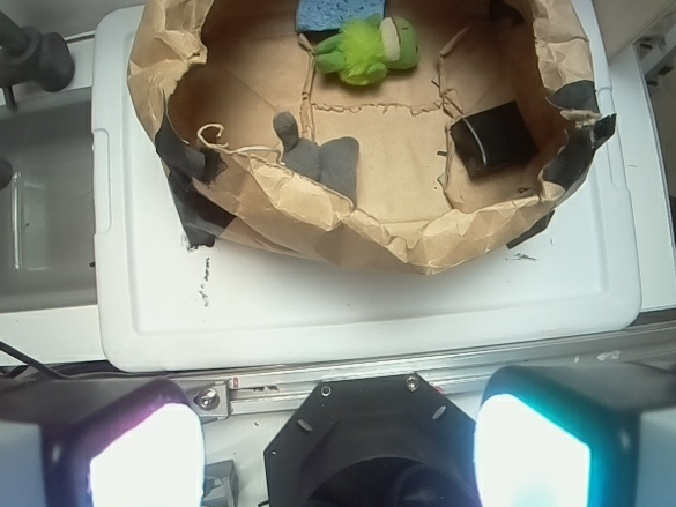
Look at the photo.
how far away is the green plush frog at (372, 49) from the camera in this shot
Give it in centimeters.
The range from the camera to the green plush frog at (372, 49) is 27.2 cm.
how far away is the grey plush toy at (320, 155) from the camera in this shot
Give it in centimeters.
The range from the camera to the grey plush toy at (320, 155) is 25.7 cm.
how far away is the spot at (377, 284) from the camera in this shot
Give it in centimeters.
The range from the camera to the spot at (377, 284) is 28.3 cm.
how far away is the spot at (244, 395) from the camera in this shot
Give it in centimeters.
The range from the camera to the spot at (244, 395) is 27.4 cm.
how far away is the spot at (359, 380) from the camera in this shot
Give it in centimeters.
The range from the camera to the spot at (359, 380) is 26.8 cm.
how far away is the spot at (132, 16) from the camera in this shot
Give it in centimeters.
The range from the camera to the spot at (132, 16) is 30.6 cm.
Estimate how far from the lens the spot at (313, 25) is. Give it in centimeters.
From where the picture was taken, the spot at (313, 25) is about 28.2 cm away.
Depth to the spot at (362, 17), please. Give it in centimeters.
The picture puts the spot at (362, 17) at a depth of 27.9 cm.
